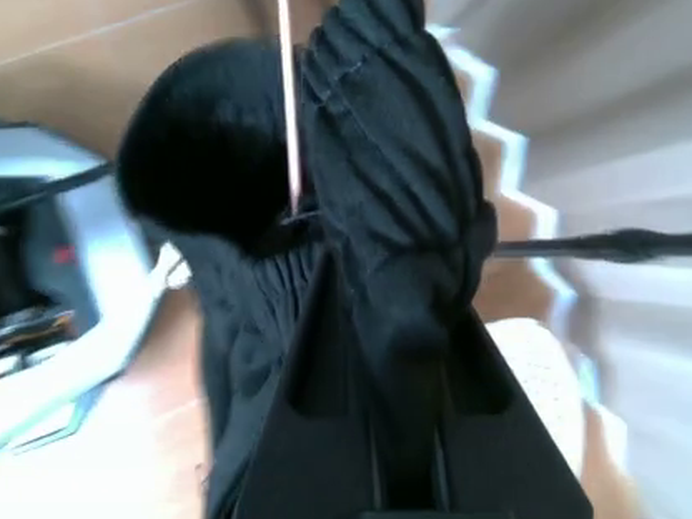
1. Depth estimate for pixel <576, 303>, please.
~142.1 centimetres
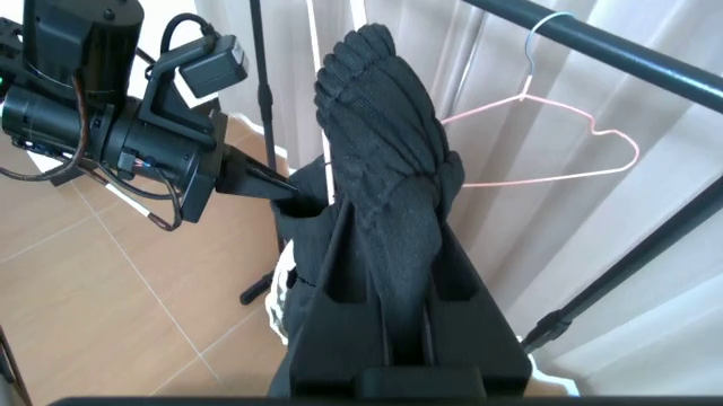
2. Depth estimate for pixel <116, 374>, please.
~112.1 centimetres
